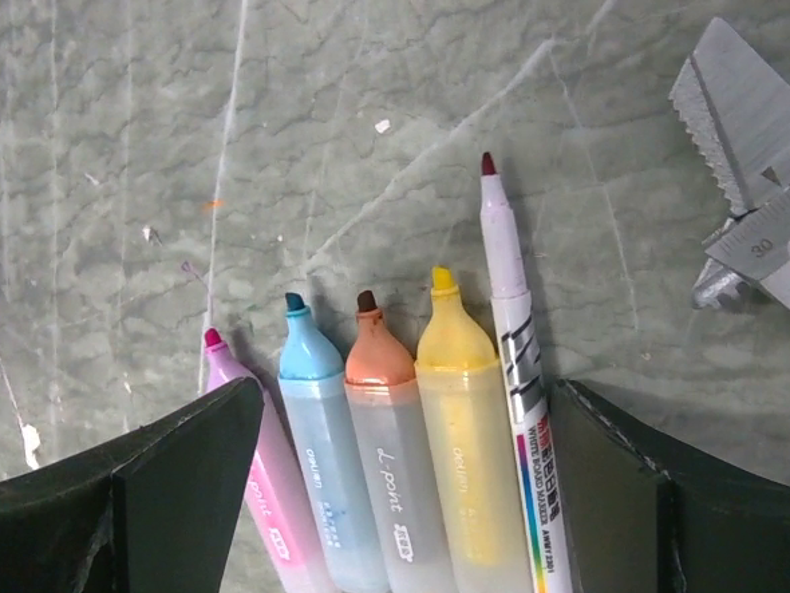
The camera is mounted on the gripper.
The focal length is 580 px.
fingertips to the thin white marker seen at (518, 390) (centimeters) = 2.8
